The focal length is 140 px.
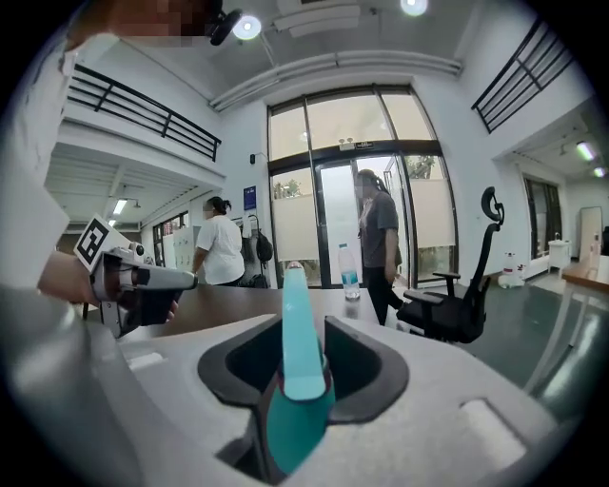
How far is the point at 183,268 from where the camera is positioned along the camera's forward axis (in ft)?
8.548

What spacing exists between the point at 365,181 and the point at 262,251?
67.61 inches

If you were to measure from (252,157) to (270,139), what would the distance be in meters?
0.711

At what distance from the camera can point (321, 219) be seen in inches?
99.04

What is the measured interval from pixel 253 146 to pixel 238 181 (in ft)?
2.550

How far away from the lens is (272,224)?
9.067ft

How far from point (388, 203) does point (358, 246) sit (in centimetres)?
149.9

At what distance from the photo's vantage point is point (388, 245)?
0.948 metres

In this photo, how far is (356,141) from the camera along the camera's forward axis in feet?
7.379

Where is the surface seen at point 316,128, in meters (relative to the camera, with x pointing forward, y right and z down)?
(2.432, 0.207, -2.347)

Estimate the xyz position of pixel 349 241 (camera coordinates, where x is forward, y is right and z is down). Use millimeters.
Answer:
(2450, 760, -74)

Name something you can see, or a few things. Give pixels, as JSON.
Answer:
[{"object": "teal blade", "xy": [303, 341]}]

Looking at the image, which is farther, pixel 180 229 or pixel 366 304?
pixel 180 229

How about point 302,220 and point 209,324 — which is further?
point 302,220

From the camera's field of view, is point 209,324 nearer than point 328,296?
Yes

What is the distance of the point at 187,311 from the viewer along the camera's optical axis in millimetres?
459

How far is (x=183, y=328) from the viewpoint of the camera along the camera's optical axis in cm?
33.7

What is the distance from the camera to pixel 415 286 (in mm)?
2109
